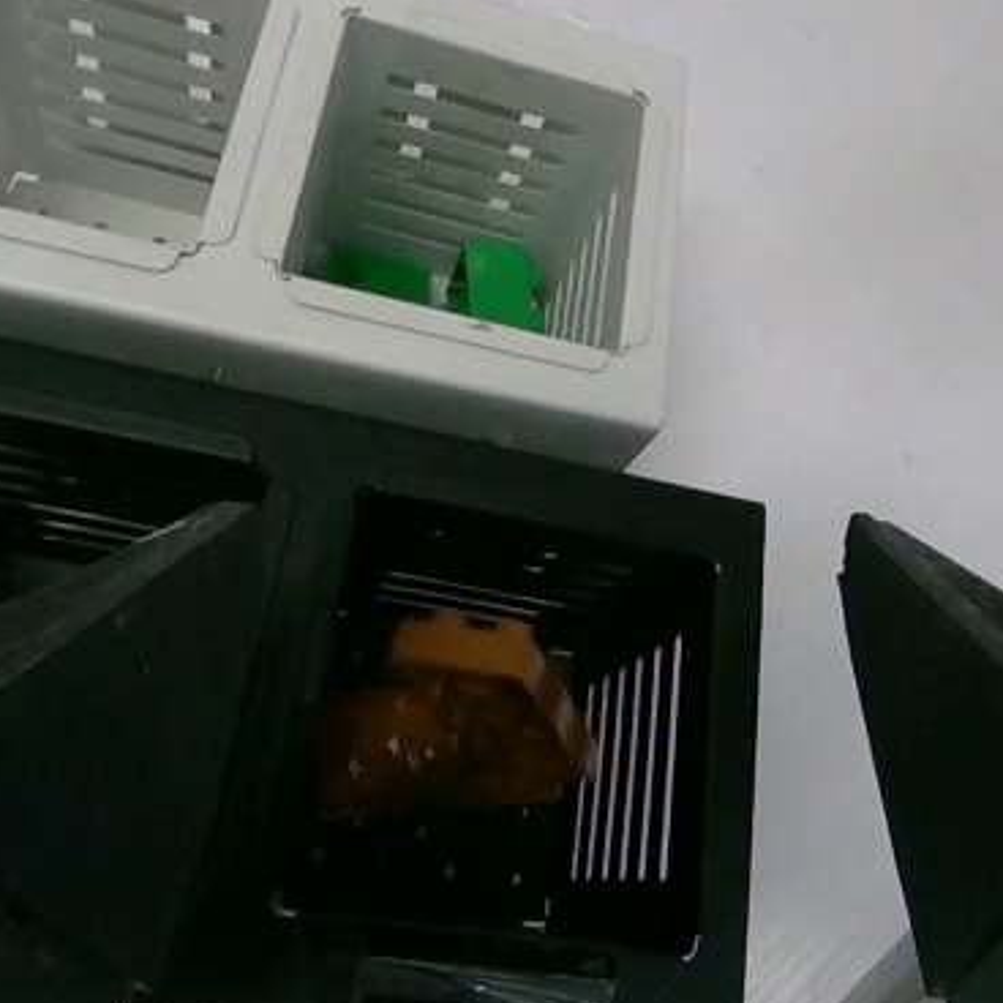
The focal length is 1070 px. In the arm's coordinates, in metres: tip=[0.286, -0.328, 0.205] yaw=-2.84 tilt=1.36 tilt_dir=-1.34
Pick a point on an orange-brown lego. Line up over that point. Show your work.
Orange-brown lego: pixel (453, 712)
Spot straight below the gripper: (396, 722)
Gap right in the picture: about 0.013 m
Gap up in the picture: about 0.001 m
Picture right, in the arm's axes = (cos(yaw), sin(yaw)) = (cos(-2.84), sin(-2.84)) = (-0.955, -0.297)
Picture up, in the arm's axes = (-sin(yaw), cos(yaw)) = (0.297, -0.955)
Move = gap right * picture right + gap up * picture up = 0.013 * (-0.955, -0.297) + 0.001 * (0.297, -0.955) = (-0.012, -0.005) m
Goal = tip + move = (0.286, -0.328) + (-0.012, -0.005) = (0.274, -0.333) m
Distance to move = sqrt((-0.012)^2 + (-0.005)^2) = 0.013 m
Lined up before moving (within 0.02 m)? 0.013 < 0.02, so yes
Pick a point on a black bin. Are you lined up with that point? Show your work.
Black bin: pixel (726, 794)
Spot straight below the gripper: (396, 722)
Gap right in the picture: about 0.053 m
Gap up in the picture: about -0.024 m
Picture right, in the arm's axes = (cos(yaw), sin(yaw)) = (cos(-2.84), sin(-2.84)) = (-0.955, -0.297)
Picture up, in the arm's axes = (-sin(yaw), cos(yaw)) = (0.297, -0.955)
Move = gap right * picture right + gap up * picture up = 0.053 * (-0.955, -0.297) + (-0.024) * (0.297, -0.955) = (-0.058, 0.007) m
Goal = tip + move = (0.286, -0.328) + (-0.058, 0.007) = (0.228, -0.321) m
Distance to move = sqrt((-0.058)^2 + 0.007^2) = 0.058 m
Lined up (within 0.02 m)? 0.058 >= 0.02, so no
